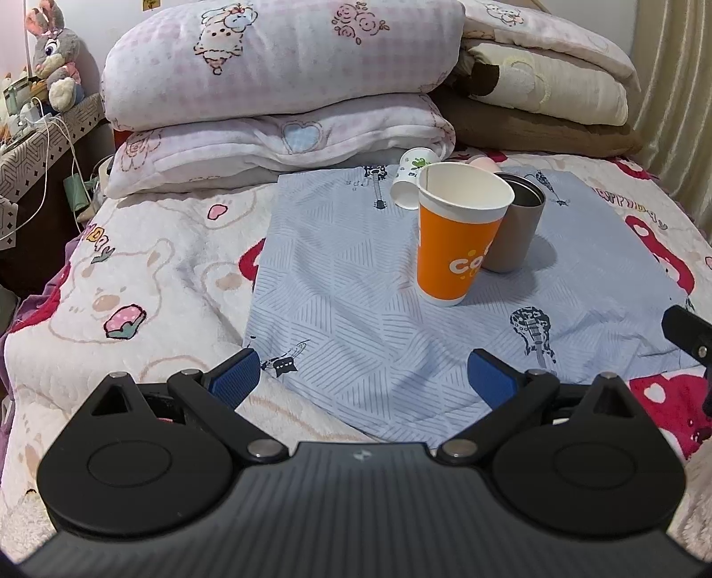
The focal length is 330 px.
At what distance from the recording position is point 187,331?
0.965 feet

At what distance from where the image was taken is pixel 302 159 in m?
0.519

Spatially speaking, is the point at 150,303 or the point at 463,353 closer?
the point at 463,353

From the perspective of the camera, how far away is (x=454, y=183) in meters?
0.303

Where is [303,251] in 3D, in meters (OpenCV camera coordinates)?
(-0.070, -0.030, 0.408)

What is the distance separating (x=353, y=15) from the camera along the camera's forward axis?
37.8 centimetres

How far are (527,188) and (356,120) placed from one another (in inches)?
11.72

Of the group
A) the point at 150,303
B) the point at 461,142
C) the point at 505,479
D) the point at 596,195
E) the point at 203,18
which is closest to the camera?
the point at 505,479

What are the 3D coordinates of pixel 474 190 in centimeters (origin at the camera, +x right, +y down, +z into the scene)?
(11.0, -8.2, 29.9)

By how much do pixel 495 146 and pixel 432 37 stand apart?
0.321 meters

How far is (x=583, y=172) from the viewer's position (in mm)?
624

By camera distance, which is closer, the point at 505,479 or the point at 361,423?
the point at 505,479

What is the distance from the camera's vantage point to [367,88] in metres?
0.474

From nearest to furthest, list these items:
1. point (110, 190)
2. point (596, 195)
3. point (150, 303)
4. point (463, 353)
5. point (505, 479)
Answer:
point (505, 479), point (463, 353), point (150, 303), point (110, 190), point (596, 195)

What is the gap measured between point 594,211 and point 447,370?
17.45 inches

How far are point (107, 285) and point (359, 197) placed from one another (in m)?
0.400

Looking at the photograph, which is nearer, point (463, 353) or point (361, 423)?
point (361, 423)

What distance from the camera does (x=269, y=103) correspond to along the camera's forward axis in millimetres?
459

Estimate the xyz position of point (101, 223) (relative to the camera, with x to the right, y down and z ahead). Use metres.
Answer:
(-0.467, -0.093, 0.458)

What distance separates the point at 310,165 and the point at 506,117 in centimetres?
44.1

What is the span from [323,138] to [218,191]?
205 mm

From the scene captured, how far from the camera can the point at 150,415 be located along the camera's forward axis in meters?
0.066

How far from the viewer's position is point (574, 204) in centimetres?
49.5
